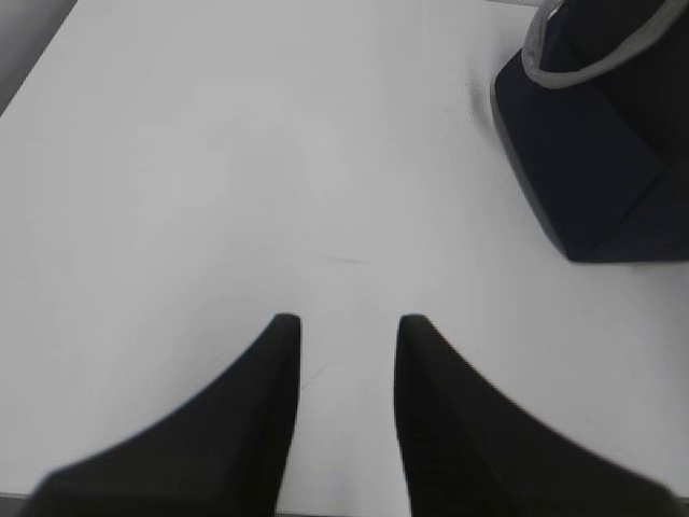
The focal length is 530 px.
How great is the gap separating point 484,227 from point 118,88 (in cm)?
35.3

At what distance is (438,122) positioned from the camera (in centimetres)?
49.3

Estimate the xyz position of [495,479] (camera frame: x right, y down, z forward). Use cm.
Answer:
(1.7, 2.7, 6.0)

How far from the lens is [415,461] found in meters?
0.102

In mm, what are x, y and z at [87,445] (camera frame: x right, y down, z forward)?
(-147, 117, 306)

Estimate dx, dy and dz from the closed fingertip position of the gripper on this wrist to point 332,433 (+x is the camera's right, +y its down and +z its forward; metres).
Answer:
(-0.010, 0.080, 0.199)

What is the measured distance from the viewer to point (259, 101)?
19.48 inches

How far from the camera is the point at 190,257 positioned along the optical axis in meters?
0.388

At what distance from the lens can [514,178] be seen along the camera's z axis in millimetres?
457

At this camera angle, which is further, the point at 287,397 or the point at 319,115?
the point at 319,115

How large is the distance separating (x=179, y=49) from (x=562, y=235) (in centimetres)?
40.4

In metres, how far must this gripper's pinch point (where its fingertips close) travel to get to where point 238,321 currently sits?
0.253

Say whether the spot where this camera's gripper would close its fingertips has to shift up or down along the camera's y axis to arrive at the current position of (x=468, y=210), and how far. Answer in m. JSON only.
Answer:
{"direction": "up", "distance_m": 0.060}

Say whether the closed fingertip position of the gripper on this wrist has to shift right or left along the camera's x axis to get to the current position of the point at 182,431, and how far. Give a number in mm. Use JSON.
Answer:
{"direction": "left", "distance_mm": 24}

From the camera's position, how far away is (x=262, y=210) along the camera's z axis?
418mm

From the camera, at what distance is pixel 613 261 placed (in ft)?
1.373

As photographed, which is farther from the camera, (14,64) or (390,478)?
(14,64)

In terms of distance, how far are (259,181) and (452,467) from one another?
381mm

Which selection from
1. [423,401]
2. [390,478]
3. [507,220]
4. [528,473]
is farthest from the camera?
[507,220]

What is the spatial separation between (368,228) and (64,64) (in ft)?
1.121

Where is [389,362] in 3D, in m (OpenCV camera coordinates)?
(0.029, 0.080, 0.349)

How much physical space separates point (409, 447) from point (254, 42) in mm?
516

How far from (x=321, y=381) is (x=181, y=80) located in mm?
327

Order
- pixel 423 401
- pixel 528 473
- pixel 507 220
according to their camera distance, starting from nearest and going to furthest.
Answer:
pixel 528 473 → pixel 423 401 → pixel 507 220

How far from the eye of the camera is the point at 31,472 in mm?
296

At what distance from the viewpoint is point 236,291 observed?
37.4 centimetres
